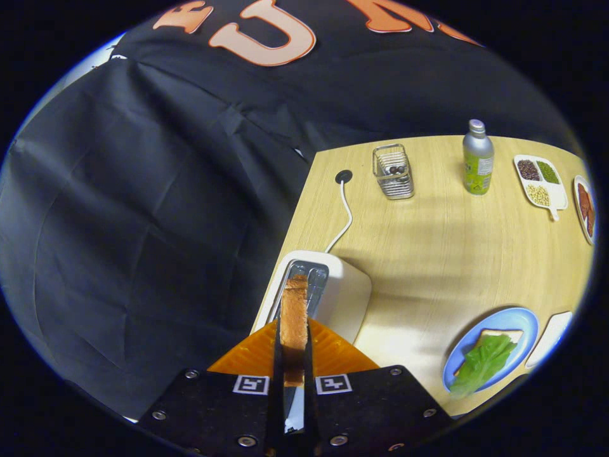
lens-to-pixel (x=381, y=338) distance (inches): 13
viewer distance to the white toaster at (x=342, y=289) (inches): 11
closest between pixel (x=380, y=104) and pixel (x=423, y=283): pixel (x=423, y=283)
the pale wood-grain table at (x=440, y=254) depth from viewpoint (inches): 13
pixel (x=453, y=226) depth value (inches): 14
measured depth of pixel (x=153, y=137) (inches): 23
